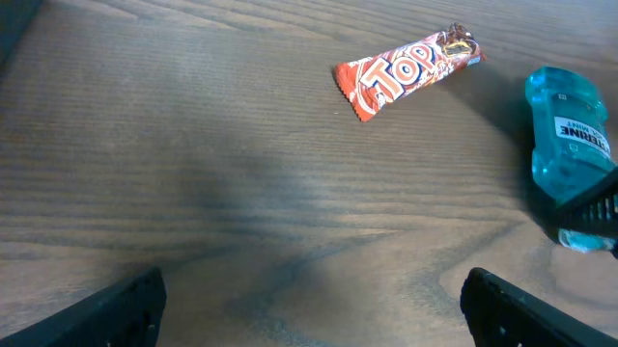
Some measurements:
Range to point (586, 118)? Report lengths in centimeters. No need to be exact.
26
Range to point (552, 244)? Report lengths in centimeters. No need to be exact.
24
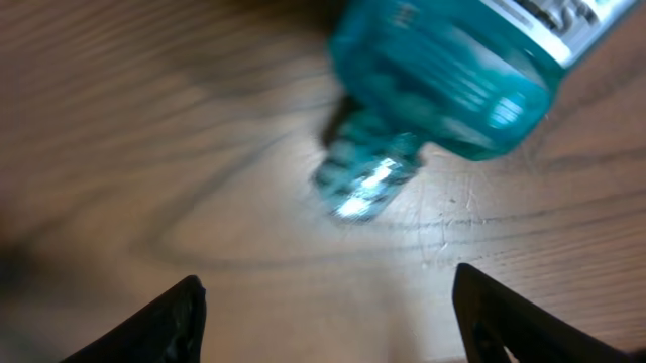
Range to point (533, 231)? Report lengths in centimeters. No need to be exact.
16
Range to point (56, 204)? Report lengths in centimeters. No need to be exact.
17
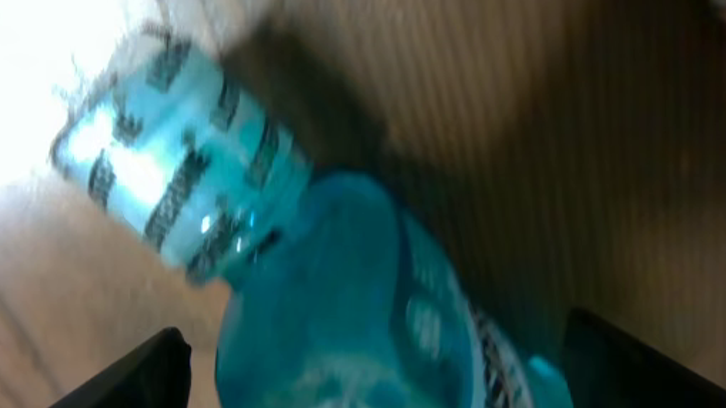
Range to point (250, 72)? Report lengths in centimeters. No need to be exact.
11
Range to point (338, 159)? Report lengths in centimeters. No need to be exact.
12
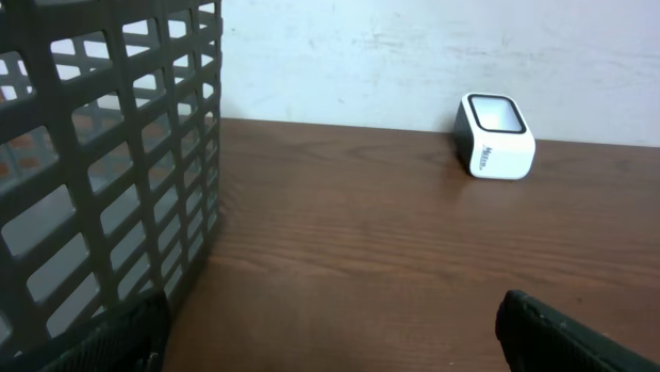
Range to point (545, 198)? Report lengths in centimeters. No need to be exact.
46
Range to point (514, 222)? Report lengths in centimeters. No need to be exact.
41
